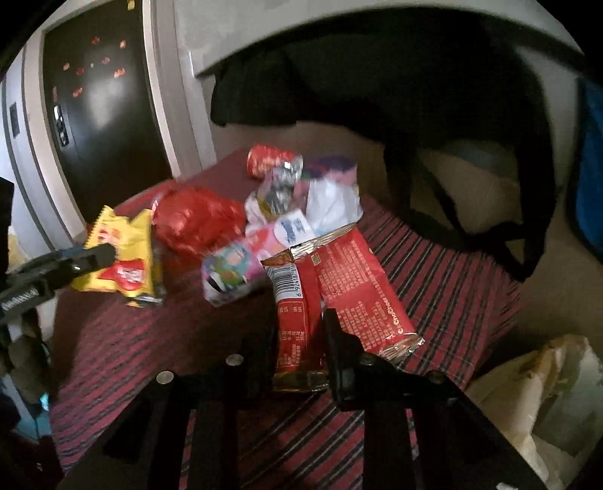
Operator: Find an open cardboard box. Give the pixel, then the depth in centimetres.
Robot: This photo doesn't show any open cardboard box.
Operator: Point to a red wrapper.
Robot: (301, 323)
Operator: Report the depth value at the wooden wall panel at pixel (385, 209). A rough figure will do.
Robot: I don't see a wooden wall panel.
